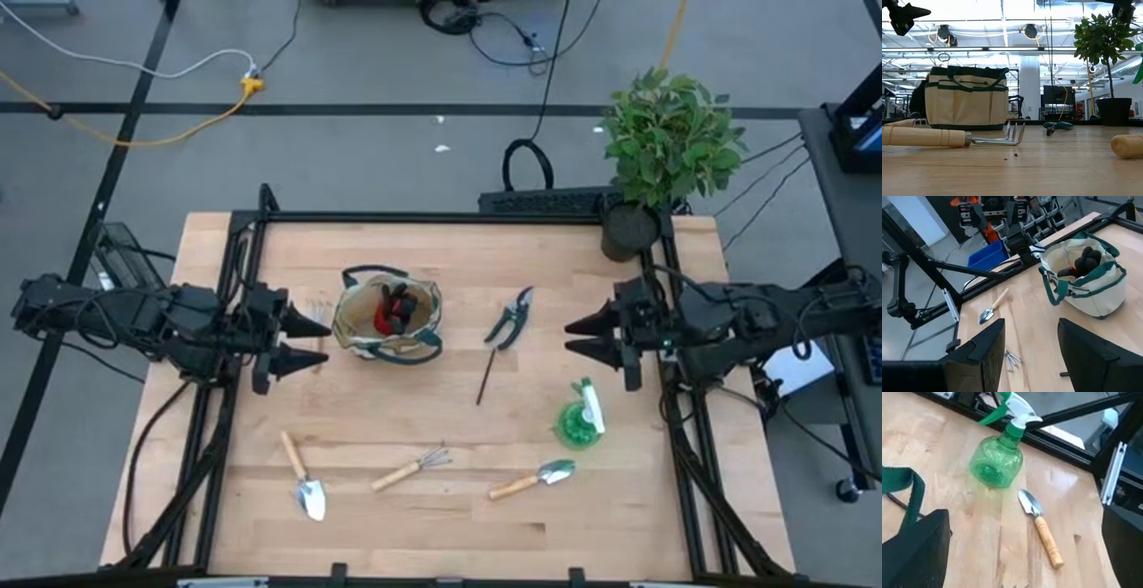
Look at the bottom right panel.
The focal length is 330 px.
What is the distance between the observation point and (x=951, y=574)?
1.365 feet

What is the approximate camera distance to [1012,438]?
563 mm

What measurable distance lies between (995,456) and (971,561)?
20.3 cm

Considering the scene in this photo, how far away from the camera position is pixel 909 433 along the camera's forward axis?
1.952 ft

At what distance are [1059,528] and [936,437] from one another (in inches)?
11.35

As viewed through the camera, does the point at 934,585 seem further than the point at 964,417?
No

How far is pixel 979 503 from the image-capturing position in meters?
0.544

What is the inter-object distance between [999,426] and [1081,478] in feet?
0.761

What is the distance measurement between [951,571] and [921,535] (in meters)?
0.351

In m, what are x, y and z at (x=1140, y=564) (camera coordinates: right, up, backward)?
(0.032, -0.019, -0.088)

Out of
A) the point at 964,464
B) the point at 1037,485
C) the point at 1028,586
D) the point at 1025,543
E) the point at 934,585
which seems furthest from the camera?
the point at 1037,485

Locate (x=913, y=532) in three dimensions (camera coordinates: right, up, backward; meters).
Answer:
(-0.026, -0.011, -0.085)

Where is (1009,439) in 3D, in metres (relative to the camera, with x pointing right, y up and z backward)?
(-0.006, 0.088, -0.566)

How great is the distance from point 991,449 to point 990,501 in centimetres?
9.3

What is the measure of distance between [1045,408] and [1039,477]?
2.843 m

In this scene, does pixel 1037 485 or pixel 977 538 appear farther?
pixel 1037 485

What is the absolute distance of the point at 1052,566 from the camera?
0.516m

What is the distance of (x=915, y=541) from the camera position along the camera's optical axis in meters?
0.079

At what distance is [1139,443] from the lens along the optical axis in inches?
97.52

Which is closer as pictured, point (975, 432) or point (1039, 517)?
point (1039, 517)

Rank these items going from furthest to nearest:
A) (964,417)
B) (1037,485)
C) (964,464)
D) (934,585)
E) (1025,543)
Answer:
(964,417) > (1037,485) > (964,464) > (1025,543) > (934,585)

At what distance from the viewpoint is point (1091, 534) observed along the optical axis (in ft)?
2.069

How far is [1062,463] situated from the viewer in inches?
31.71
